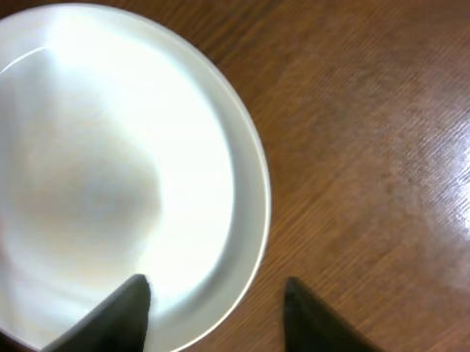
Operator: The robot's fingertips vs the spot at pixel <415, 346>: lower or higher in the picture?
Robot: higher
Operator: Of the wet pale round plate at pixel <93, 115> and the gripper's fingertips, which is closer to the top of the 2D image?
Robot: the wet pale round plate at pixel <93, 115>
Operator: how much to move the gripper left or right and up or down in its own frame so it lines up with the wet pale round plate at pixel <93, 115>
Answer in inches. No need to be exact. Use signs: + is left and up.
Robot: [3, 1]
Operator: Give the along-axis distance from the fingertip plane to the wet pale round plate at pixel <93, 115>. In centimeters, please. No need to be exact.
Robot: 10
